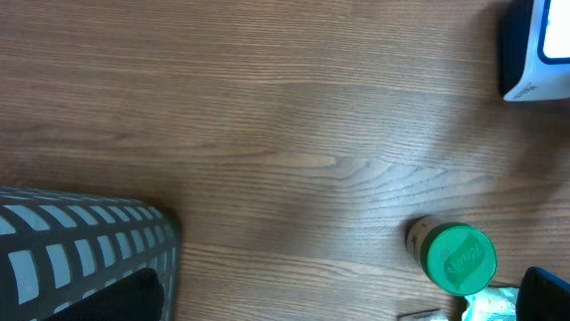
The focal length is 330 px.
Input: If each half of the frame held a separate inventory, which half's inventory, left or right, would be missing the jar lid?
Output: left
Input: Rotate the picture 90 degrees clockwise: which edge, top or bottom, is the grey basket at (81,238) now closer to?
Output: top
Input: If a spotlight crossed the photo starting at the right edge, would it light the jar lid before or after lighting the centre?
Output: before
